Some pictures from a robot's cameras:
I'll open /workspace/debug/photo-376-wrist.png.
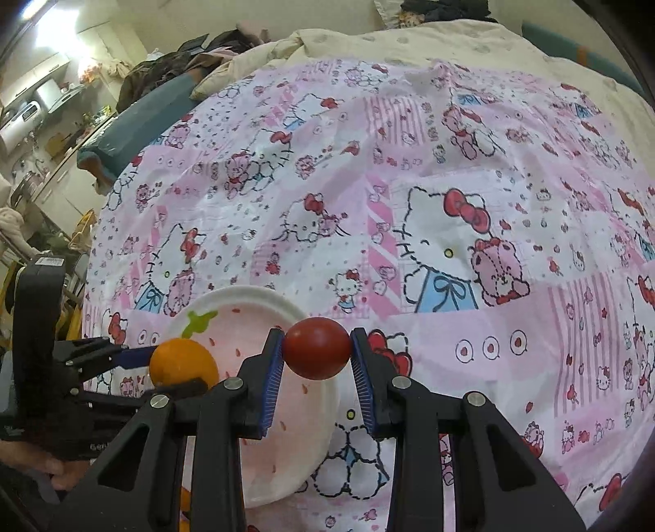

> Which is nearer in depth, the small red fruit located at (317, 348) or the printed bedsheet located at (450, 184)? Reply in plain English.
The small red fruit is closer to the camera.
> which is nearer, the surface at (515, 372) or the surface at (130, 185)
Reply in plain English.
That would be the surface at (515, 372).
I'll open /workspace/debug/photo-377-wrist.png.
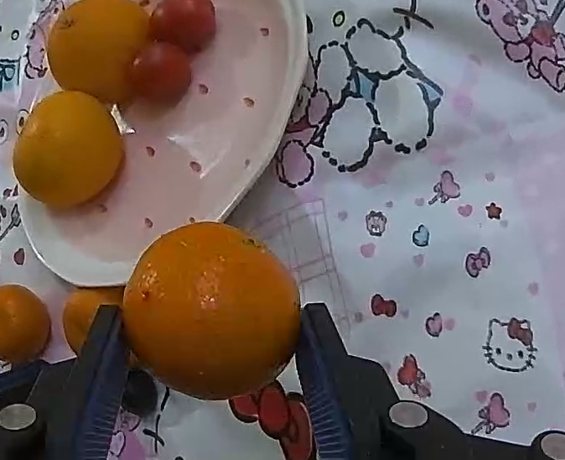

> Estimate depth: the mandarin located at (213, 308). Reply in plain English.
Estimated at 0.106 metres.
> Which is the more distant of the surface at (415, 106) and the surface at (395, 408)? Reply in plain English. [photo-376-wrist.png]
The surface at (415, 106) sits farther back.
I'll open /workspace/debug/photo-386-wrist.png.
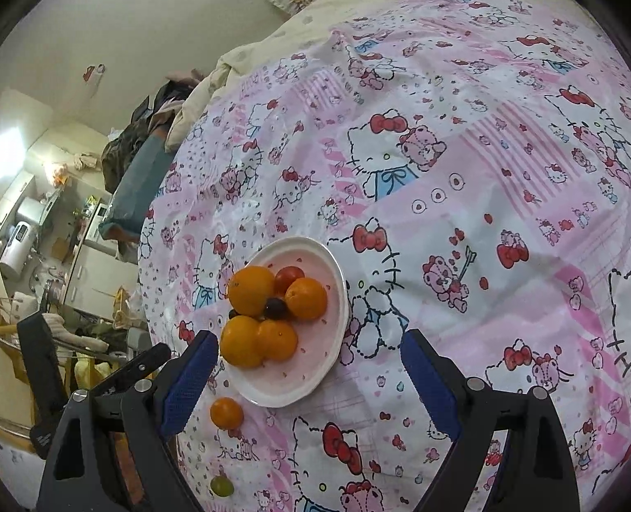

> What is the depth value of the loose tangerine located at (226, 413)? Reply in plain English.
Roughly 0.249 metres from the viewpoint.
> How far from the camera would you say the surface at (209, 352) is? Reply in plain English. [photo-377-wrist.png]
Somewhere near 0.105 metres.
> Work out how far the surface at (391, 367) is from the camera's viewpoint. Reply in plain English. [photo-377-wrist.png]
Roughly 0.171 metres.
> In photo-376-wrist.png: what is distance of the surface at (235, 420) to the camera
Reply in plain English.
Around 0.061 metres.
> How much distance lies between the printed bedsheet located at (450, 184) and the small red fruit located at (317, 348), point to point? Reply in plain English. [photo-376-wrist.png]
approx 0.223 metres
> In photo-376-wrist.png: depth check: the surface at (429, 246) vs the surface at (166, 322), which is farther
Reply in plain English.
The surface at (166, 322) sits farther back.
